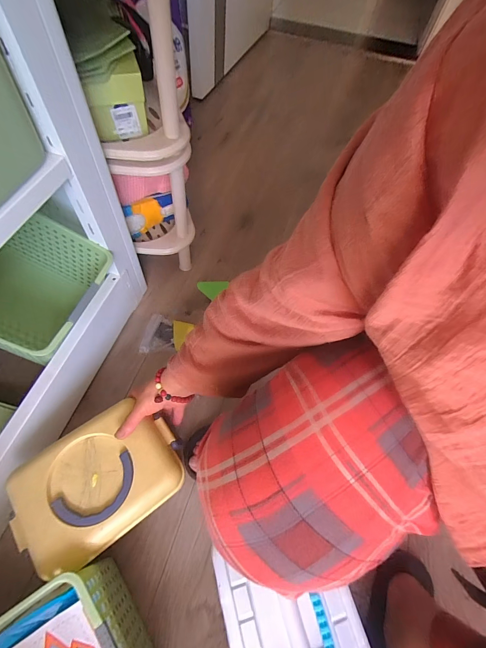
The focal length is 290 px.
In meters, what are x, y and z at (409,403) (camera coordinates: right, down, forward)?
(0.106, 0.052, 0.192)

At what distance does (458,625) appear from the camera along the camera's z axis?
0.372 meters

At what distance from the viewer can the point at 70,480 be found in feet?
1.277

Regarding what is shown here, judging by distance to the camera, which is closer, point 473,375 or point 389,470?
point 473,375

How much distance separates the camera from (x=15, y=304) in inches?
22.31

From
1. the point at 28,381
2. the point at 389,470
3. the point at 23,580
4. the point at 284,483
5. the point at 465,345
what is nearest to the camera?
the point at 465,345

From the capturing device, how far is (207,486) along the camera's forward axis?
206 mm

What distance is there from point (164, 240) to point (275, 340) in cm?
49.2

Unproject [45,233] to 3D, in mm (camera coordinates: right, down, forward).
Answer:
(-361, -162, 523)

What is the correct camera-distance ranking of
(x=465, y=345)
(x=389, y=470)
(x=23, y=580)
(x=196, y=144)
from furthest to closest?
(x=196, y=144)
(x=23, y=580)
(x=389, y=470)
(x=465, y=345)

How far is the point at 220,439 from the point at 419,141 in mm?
204

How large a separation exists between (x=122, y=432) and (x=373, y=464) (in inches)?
13.20

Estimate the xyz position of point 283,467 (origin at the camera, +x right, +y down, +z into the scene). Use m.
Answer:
(0.024, 0.090, 0.181)

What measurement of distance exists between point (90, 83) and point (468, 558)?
0.684 m

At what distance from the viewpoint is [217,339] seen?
30.7 cm

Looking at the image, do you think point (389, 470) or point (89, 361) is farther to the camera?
point (89, 361)

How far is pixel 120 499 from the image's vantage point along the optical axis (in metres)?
0.382

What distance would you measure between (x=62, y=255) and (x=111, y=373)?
0.838 feet

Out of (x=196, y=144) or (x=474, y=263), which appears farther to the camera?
(x=196, y=144)

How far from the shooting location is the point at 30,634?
36.2 cm

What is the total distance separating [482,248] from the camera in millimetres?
123

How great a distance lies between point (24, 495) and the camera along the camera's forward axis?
1.215 ft

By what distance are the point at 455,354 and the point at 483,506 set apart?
0.145 meters
